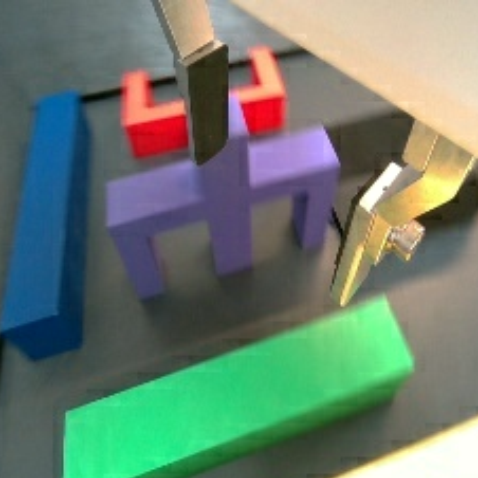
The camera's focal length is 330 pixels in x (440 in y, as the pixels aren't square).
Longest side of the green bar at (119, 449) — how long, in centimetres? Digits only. 19.7
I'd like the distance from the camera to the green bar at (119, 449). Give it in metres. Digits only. 0.177
